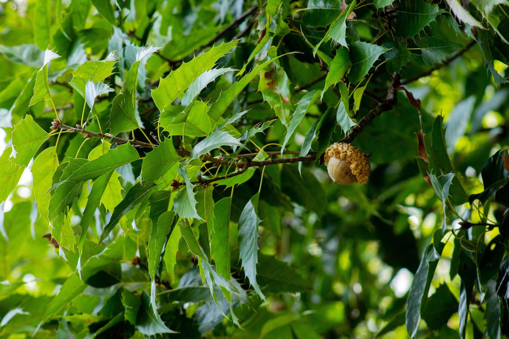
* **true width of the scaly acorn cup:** 27 mm
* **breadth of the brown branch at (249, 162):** 6 mm
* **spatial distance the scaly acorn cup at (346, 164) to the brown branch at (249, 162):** 50 mm
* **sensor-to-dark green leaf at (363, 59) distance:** 241 mm
